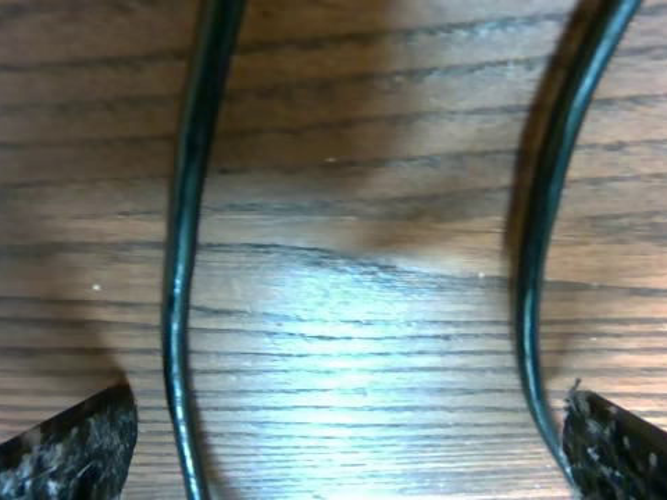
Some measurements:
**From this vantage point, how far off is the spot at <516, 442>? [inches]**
It's 4.4 inches away.

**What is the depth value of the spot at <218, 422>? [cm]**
10.3 centimetres or so.

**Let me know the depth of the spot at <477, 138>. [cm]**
7.3 centimetres.

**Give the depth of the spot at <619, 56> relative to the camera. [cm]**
Around 6.7 centimetres.

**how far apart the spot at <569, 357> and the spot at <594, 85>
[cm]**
Roughly 5.9 centimetres.

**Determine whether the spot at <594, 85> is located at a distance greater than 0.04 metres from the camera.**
Yes

